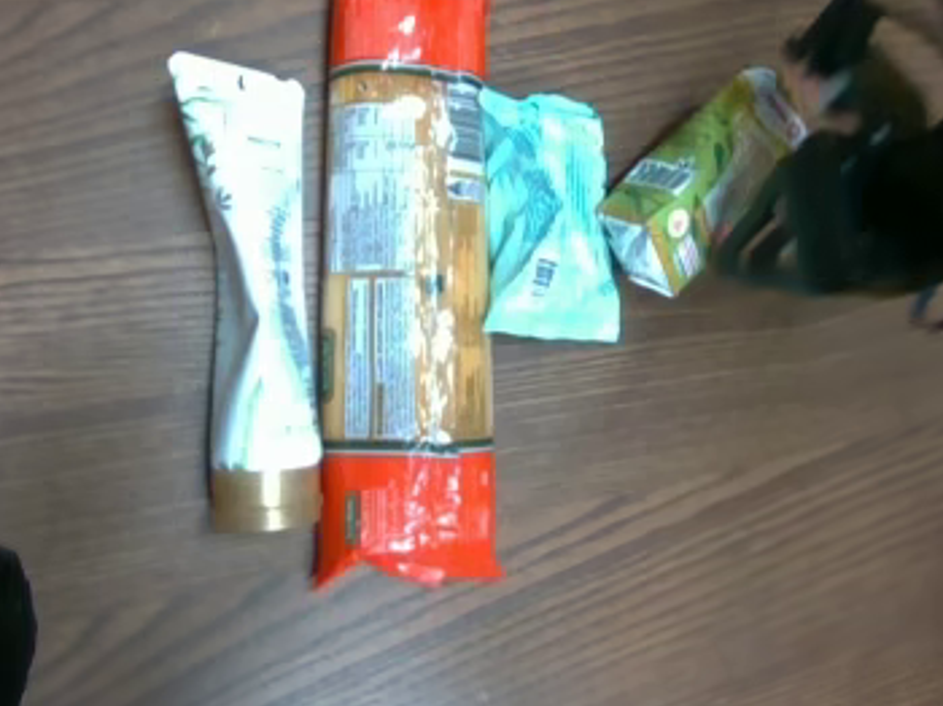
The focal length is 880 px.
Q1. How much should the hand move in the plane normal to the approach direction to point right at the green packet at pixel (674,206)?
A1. 10.2 cm right, 8.8 cm down.

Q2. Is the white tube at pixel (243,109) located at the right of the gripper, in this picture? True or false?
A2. False.

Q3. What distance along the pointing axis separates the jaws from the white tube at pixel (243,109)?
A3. Around 32.3 cm.

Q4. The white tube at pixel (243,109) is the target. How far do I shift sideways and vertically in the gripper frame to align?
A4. 10.6 cm left, 3.0 cm down.

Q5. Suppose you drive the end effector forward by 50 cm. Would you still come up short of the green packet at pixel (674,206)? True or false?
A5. False.

